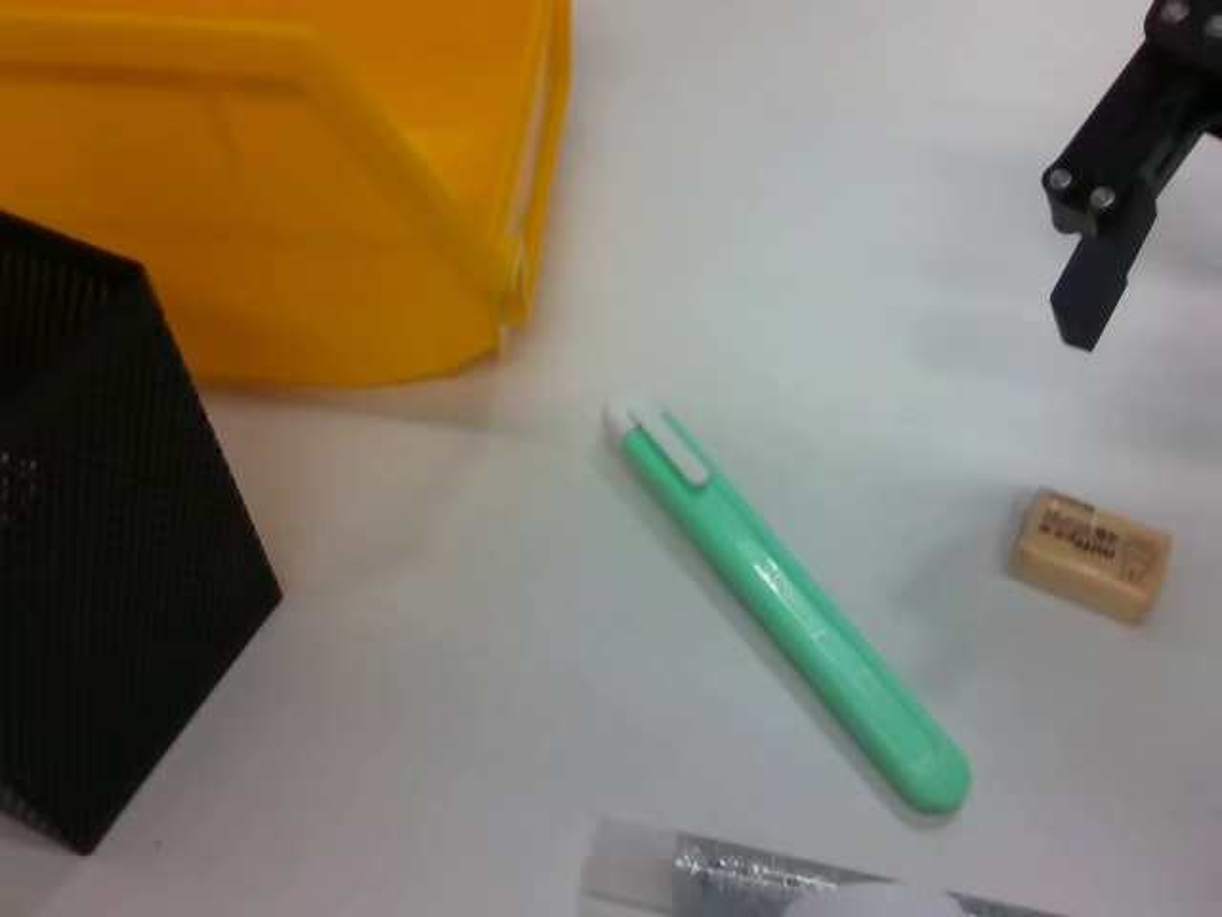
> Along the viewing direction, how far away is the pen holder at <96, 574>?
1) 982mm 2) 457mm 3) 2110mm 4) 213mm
4
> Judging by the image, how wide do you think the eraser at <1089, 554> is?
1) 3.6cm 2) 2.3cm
2
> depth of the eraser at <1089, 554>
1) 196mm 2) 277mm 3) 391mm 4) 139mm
2
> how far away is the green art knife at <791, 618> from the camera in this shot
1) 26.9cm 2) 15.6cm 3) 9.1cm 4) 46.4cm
1
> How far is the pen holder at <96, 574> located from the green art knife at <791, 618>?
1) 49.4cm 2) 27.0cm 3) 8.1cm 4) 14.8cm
4
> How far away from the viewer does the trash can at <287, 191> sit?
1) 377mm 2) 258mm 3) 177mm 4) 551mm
2
